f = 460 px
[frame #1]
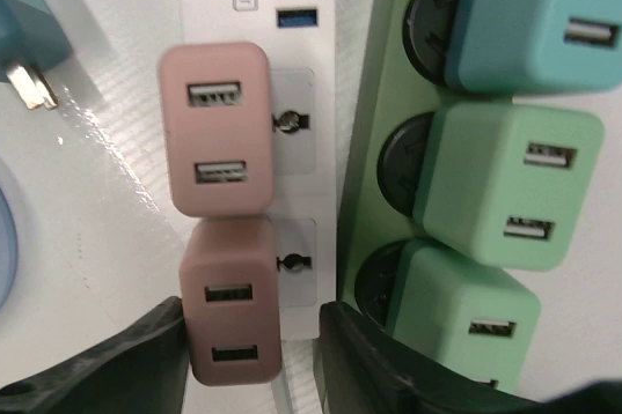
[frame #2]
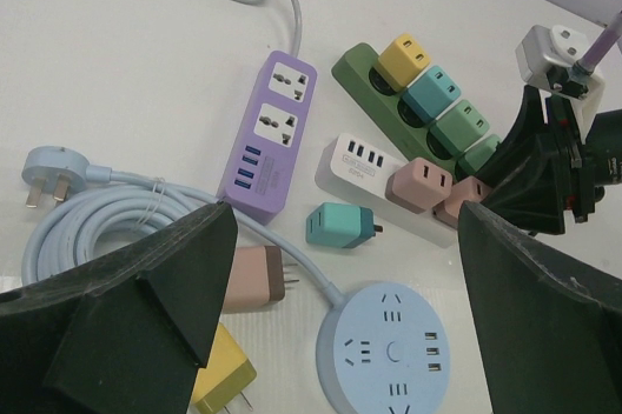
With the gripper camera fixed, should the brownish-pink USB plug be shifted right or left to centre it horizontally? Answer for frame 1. right
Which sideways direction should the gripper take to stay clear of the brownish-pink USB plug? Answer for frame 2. left
